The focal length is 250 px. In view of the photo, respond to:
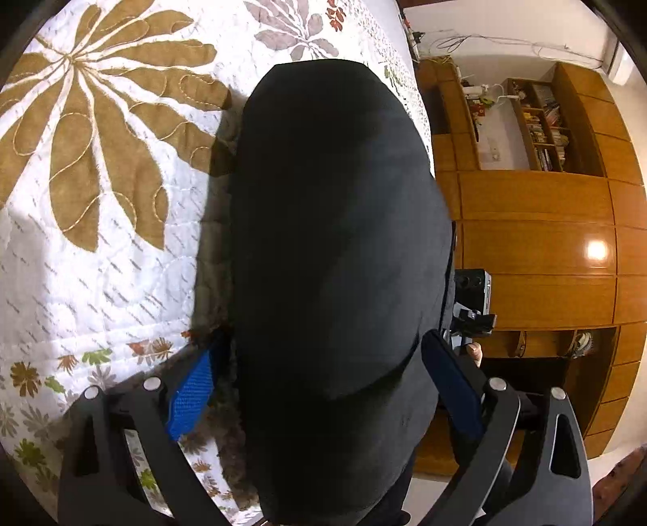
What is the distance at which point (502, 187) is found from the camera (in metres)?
1.520

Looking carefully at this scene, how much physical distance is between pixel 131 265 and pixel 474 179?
83.05 inches

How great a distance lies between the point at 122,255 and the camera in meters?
0.082

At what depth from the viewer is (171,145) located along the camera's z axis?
9.8cm

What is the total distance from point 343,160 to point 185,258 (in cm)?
9.1

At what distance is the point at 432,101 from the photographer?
175.4 cm

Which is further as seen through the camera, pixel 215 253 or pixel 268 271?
pixel 215 253

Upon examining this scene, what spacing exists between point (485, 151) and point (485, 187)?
87.0 cm

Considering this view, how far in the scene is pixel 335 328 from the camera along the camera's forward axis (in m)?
0.098

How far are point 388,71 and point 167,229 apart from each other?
563mm

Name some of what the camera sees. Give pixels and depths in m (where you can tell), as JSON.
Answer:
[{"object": "quilt", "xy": [101, 251]}, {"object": "pants", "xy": [339, 242], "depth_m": 0.098}]

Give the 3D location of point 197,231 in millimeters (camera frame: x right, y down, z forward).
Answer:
(-69, -18, 119)

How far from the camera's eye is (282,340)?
0.102m

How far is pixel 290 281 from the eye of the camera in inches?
3.95

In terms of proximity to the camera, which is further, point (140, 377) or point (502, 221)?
point (502, 221)

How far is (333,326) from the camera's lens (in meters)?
0.098

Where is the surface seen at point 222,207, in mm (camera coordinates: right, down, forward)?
(-61, -34, 133)

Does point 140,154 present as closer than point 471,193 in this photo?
Yes
